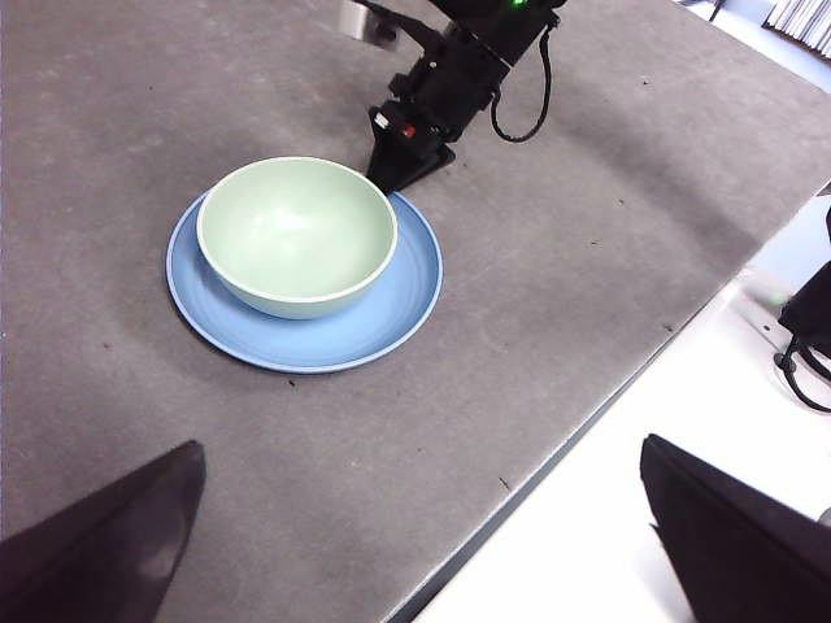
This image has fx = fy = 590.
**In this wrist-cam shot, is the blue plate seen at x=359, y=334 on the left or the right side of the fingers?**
left

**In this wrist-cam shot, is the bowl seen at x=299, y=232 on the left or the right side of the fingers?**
left

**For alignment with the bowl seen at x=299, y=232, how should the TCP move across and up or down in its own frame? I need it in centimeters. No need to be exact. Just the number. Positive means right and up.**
[-10, -4]

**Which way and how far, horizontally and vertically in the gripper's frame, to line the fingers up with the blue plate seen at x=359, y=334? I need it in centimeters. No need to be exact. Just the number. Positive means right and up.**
[-5, -10]

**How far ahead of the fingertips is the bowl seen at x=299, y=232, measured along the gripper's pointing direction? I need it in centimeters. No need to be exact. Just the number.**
37

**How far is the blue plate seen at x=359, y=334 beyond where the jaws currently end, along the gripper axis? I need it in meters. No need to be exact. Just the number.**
0.30

